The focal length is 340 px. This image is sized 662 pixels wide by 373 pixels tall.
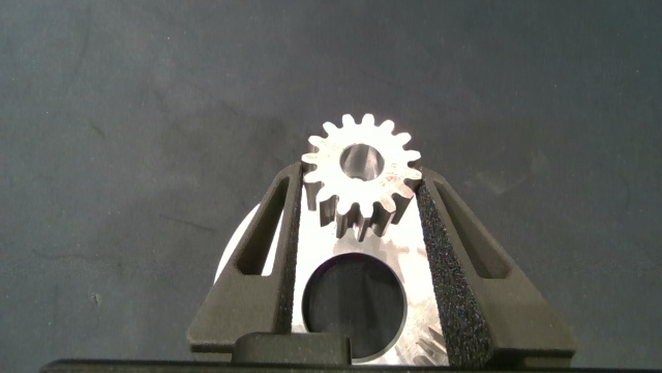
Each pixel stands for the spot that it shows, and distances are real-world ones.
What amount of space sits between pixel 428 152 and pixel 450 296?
0.377 feet

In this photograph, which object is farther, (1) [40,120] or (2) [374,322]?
(1) [40,120]

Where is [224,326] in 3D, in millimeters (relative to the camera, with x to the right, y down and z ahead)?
(-21, 28, 66)

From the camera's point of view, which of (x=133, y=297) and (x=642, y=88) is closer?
(x=133, y=297)

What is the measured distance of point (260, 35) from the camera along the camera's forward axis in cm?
20.7

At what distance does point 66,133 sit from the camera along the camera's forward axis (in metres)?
0.19

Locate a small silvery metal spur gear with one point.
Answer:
[361,173]

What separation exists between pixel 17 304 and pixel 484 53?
0.962 feet

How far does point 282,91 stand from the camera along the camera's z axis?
0.20m

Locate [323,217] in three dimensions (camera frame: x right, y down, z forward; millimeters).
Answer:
(-3, 11, 115)

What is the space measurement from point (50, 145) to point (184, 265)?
0.348ft

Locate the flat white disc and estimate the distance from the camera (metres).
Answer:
(415,275), 0.169 metres

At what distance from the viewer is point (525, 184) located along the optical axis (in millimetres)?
187

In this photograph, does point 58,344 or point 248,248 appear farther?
point 58,344

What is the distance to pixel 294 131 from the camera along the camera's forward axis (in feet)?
0.63

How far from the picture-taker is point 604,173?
189mm

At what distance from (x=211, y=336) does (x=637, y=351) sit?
0.21m

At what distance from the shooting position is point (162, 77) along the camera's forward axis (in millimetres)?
199

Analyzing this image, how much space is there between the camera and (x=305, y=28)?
20.8 cm
